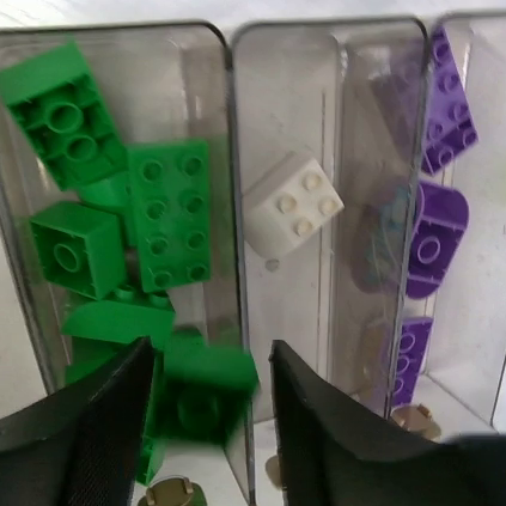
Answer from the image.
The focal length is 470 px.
Would you mind estimating how wide the dark green lego at x=50, y=95 is (m)?
0.031 m.
Quick question, how long is the dark green lego at x=50, y=95?
A: 0.105 m B: 0.050 m
B
